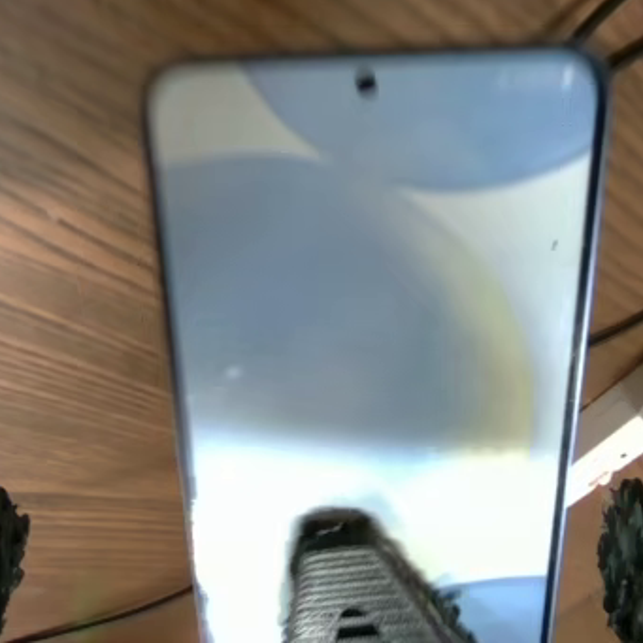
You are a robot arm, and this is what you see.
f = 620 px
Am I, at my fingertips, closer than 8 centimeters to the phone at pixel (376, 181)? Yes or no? yes
